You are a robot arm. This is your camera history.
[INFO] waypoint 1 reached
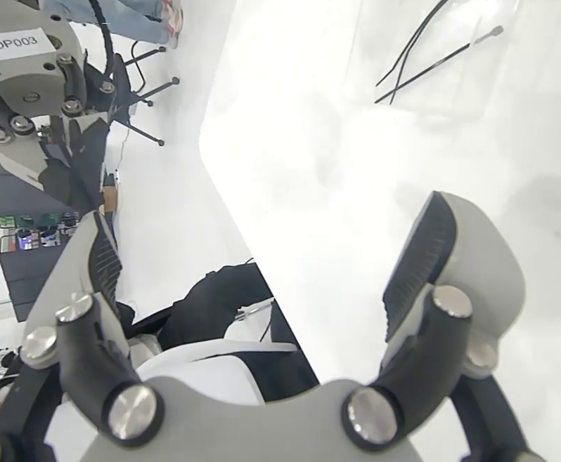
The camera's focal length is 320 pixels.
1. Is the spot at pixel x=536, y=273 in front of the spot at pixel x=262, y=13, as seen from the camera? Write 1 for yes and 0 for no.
1
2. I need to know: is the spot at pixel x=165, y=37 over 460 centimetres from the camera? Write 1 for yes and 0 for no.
0
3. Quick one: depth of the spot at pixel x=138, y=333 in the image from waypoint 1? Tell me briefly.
103.9 centimetres from the camera.
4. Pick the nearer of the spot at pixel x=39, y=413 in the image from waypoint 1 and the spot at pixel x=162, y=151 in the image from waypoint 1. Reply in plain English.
Should be the spot at pixel x=39, y=413 in the image from waypoint 1.
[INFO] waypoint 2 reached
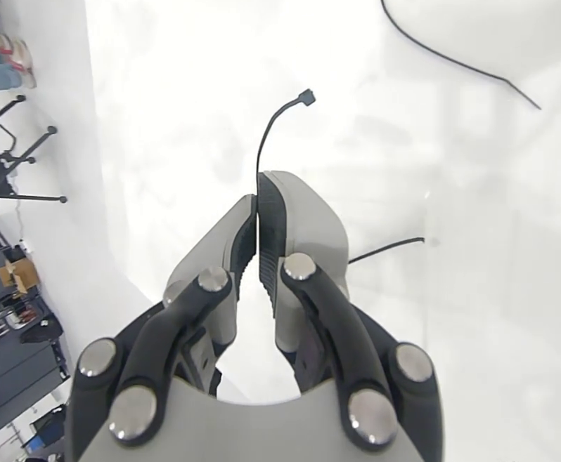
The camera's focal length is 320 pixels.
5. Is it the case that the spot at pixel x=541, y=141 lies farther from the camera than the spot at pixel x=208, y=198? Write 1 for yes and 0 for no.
0
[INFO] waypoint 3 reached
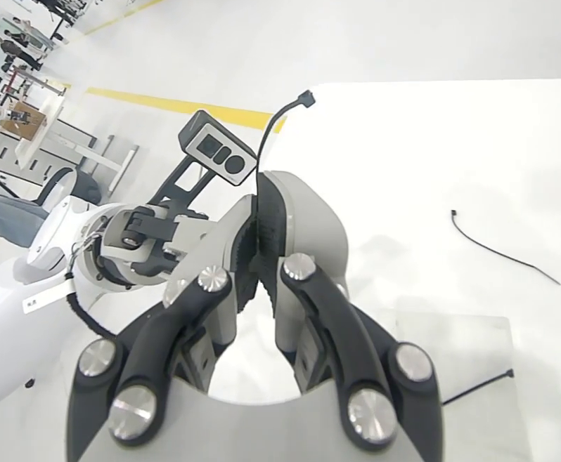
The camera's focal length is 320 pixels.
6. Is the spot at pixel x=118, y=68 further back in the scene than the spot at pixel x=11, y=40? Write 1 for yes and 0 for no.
0
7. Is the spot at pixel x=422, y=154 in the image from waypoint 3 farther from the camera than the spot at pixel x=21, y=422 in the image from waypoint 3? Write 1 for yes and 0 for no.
0
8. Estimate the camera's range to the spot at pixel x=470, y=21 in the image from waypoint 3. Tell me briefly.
Maybe 111.1 centimetres.
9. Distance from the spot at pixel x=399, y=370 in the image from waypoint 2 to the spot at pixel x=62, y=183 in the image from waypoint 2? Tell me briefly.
Close to 277.4 centimetres.
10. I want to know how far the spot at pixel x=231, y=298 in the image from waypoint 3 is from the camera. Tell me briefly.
About 8.7 centimetres.
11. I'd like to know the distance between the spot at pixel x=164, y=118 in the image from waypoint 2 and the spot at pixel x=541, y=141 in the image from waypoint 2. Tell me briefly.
Straight line: 26.2 centimetres.
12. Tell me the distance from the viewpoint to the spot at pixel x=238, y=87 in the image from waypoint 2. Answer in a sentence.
The camera is 21.2 centimetres from the spot at pixel x=238, y=87 in the image from waypoint 2.
